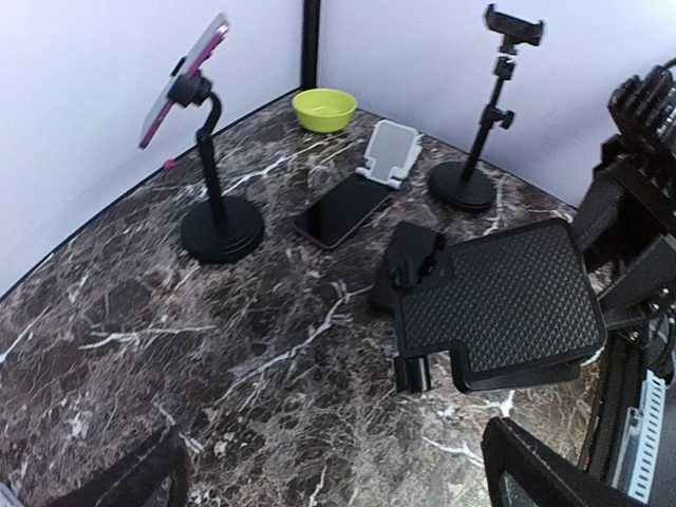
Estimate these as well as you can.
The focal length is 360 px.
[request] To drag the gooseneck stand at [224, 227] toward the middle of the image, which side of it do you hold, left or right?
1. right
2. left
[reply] 1.
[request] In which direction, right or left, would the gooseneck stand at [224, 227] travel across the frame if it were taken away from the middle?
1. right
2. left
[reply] 2.
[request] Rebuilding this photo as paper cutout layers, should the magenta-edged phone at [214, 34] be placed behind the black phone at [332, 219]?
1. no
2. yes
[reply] 1.
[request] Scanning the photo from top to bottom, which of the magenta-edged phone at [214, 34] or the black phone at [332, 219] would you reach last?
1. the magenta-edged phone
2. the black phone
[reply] 2.
